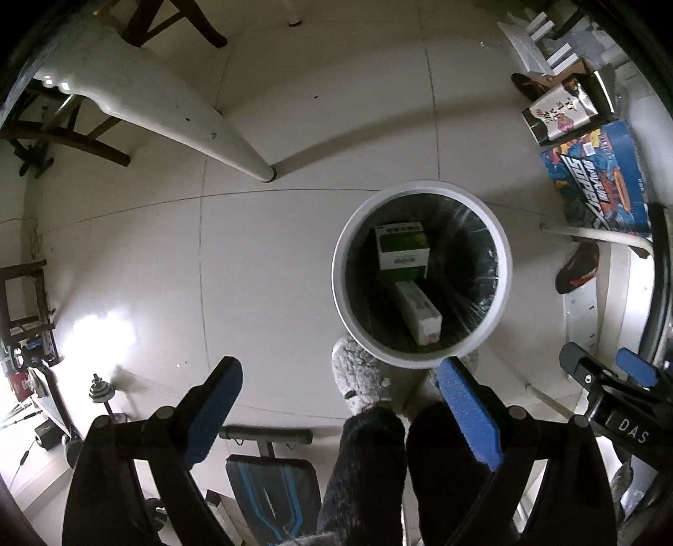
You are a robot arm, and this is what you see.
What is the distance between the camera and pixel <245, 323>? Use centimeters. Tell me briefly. That's 58.9 cm.
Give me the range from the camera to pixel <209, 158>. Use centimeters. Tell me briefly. Its depth is about 55.2 cm.
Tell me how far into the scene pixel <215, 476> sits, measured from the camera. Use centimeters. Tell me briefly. It's about 67.3 cm away.
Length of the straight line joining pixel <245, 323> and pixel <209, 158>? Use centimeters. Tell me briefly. About 44.2 cm, straight-line.
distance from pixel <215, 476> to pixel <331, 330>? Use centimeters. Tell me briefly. Looks like 73.2 cm.
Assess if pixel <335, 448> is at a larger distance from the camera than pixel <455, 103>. Yes
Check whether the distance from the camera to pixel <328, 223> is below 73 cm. Yes
